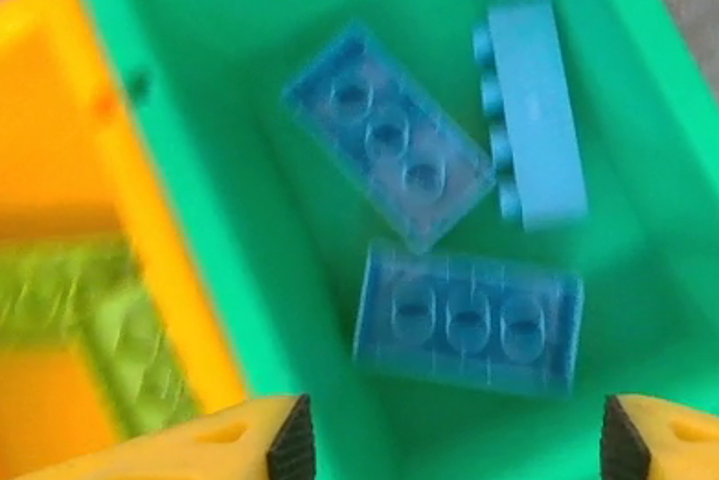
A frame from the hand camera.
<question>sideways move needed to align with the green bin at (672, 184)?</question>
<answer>Estimate: 5.5 cm right.</answer>
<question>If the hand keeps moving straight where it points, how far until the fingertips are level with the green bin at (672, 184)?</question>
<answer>Around 9.4 cm to go.</answer>
